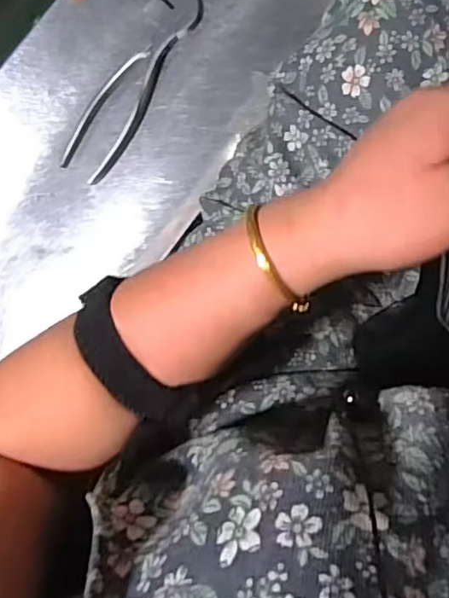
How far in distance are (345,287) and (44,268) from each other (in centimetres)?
26.6

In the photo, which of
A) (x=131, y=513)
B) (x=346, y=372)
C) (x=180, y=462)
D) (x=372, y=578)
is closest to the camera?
(x=372, y=578)

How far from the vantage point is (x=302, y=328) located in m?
0.43

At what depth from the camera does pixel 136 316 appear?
30.0 centimetres

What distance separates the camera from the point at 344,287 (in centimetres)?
42.8

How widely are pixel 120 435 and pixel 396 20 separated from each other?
309 millimetres

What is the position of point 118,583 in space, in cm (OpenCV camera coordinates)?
(-3.8, 10.5, 26.1)

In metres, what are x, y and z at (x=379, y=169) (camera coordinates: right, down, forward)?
(0.063, -0.053, 0.235)

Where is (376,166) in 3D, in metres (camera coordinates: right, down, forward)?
(0.062, -0.055, 0.238)

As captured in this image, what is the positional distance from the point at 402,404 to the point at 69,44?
1.411 feet

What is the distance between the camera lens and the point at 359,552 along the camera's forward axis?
0.23 metres

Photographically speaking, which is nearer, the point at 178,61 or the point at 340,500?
the point at 340,500

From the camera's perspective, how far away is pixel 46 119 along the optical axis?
0.54 metres

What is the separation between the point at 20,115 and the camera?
540mm

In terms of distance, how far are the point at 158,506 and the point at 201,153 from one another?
0.30 meters

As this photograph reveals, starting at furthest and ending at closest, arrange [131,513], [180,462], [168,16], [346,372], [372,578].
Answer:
[168,16]
[346,372]
[180,462]
[131,513]
[372,578]

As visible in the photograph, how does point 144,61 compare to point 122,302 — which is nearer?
point 122,302

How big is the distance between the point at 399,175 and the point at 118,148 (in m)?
0.36

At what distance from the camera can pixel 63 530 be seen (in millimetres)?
334

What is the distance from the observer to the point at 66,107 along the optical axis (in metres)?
0.54

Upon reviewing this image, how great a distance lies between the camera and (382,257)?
0.773 ft

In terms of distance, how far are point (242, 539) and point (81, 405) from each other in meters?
0.10

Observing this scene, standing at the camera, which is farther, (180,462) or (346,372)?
(346,372)
